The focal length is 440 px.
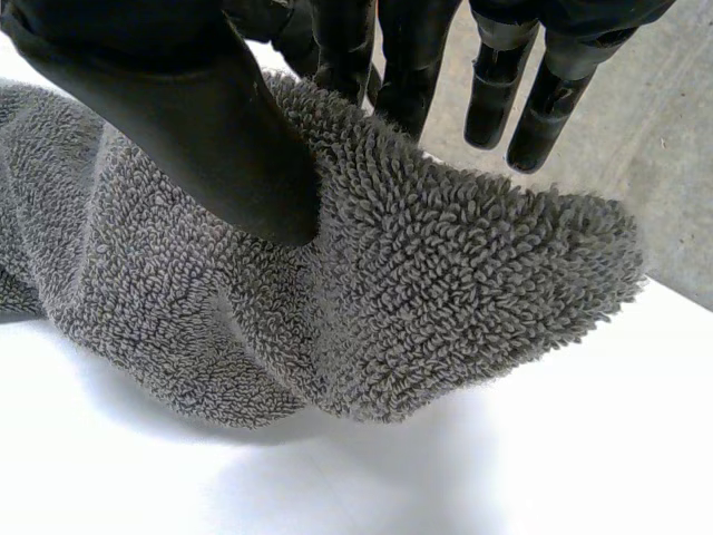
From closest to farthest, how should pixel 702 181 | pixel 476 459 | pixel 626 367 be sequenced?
pixel 476 459 → pixel 626 367 → pixel 702 181

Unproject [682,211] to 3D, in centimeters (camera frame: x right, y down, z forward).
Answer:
(39.6, -6.3, 52.2)

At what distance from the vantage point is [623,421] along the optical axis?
26.8 cm

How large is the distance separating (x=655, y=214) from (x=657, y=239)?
3.1 centimetres

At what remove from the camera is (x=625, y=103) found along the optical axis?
554mm

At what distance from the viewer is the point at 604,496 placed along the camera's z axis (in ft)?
0.707

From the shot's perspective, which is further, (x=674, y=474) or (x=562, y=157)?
(x=562, y=157)

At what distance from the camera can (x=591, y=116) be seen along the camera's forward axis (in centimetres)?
58.6

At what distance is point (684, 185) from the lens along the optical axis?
518 millimetres

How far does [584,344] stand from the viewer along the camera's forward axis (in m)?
0.334

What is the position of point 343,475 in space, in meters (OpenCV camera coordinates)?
(-0.004, 0.094, 0.194)

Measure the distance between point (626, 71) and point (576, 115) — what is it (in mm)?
74

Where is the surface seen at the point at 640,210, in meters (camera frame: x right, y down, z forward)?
(0.367, -0.069, 0.555)

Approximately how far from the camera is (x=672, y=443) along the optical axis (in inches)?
10.48

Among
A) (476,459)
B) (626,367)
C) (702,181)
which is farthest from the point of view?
(702,181)

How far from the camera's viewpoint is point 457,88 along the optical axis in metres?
0.740

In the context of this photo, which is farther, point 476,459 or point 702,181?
point 702,181

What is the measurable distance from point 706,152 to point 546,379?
41.1 centimetres

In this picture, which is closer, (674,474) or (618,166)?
(674,474)

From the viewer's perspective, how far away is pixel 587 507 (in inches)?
8.23

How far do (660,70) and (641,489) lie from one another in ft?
1.672

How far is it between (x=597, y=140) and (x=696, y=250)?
7.16 inches

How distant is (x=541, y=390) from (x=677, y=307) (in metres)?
0.330
